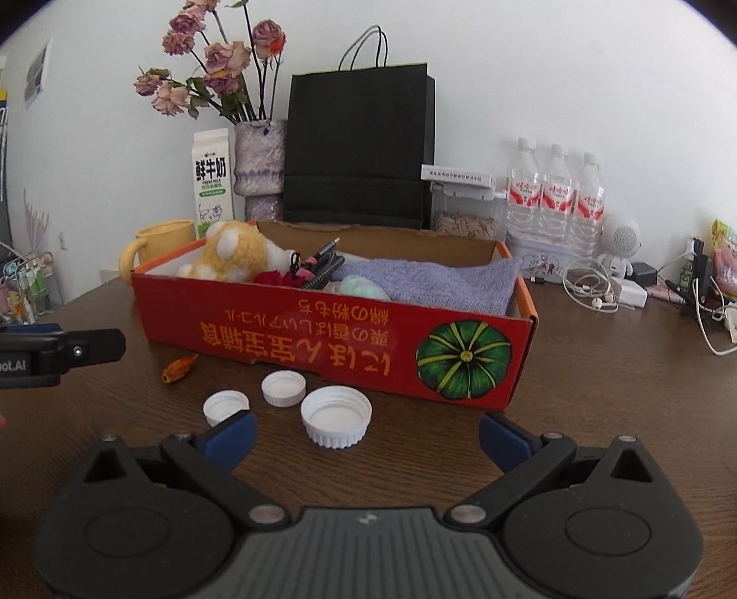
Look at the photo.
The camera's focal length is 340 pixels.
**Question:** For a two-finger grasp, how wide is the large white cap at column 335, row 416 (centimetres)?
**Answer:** Probably around 4.1 centimetres.

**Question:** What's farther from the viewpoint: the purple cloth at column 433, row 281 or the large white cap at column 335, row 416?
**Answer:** The purple cloth.

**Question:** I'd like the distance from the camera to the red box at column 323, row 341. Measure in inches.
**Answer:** Close to 9.0 inches.

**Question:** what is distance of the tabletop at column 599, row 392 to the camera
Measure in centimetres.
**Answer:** Close to 23.7 centimetres.

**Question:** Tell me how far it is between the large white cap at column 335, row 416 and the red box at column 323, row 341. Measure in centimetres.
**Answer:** Best guess: 5.3 centimetres.

